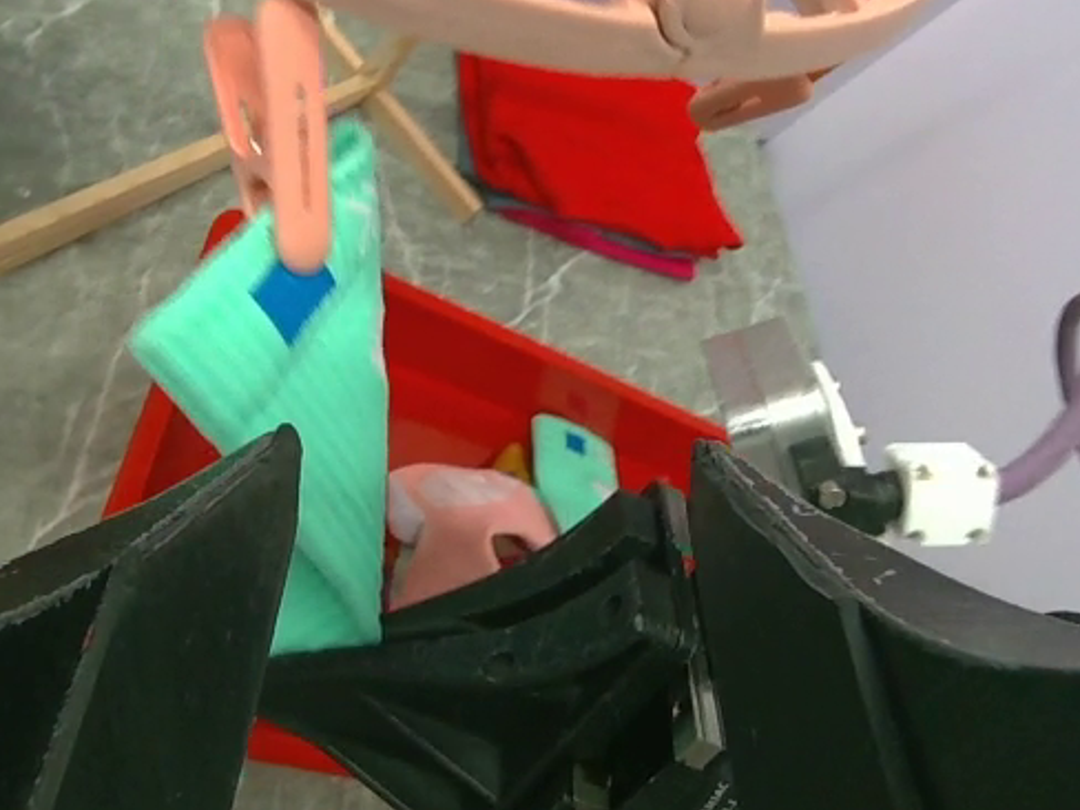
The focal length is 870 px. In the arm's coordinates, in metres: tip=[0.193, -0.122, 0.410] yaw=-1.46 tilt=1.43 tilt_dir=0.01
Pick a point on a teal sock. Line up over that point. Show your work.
Teal sock: pixel (244, 364)
Spot straight below the gripper: (52, 700)
Gap right in the picture ≈ -0.026 m, ignoring height (the point only appears right of the landing spot because of the viewpoint)
Gap up in the picture ≈ 0.039 m
Picture right, in the arm's axes = (cos(yaw), sin(yaw)) = (cos(-1.46), sin(-1.46)) = (0.111, -0.994)
Picture up, in the arm's axes = (-sin(yaw), cos(yaw)) = (0.994, 0.111)
Move = gap right × picture right + gap up × picture up = -0.026 × (0.111, -0.994) + 0.039 × (0.994, 0.111) = (0.036, 0.030) m
New position = tip + move = (0.193, -0.122) + (0.036, 0.030) = (0.229, -0.092) m
Length of the move = √(0.036² + 0.030²) = 0.047 m
Already lined up (within 0.02 m)? 0.047 ≥ 0.02, so no
